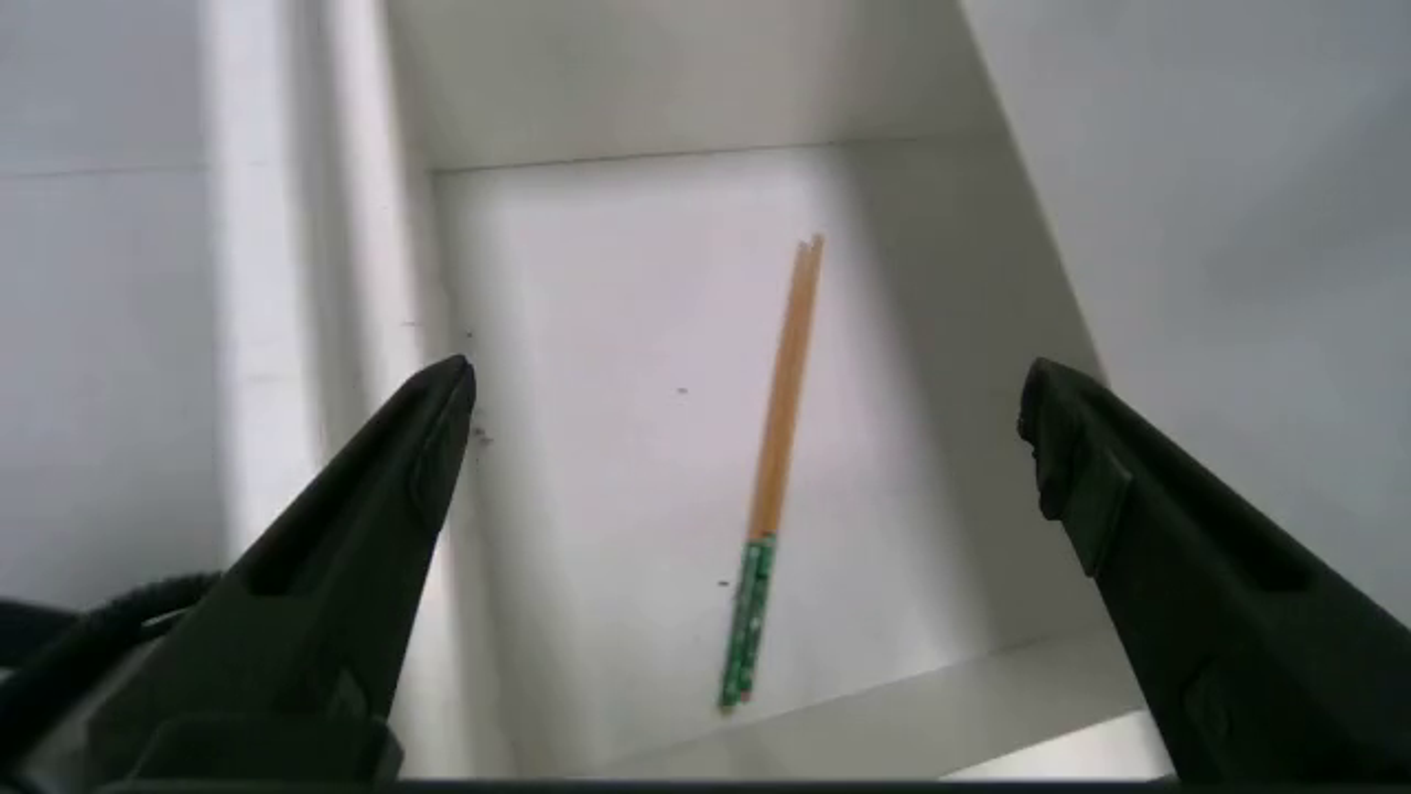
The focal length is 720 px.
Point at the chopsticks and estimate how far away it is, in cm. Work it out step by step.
Location: (770, 477)
Edges: (733, 708), (809, 242)
Apparent size = sqrt((809 - 733)**2 + (708 - 242)**2) = 472 px
Actual size ~ 21.7 cm
Distance = focal length * actual size / apparent size = 720 * 21.7 / 472 = 33.1 cm
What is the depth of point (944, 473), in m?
0.337
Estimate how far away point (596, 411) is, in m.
0.321
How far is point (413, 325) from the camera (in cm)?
20.0
